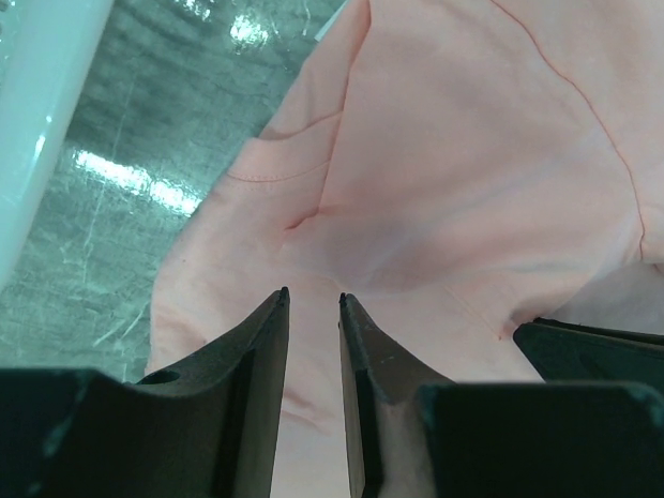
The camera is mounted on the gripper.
the point at column 589, row 320 camera distance (centimetres)	26.8
camera range to the point at column 578, row 340 (centimetres)	21.3
the point at column 190, row 58 distance from lens (centimetres)	18.1
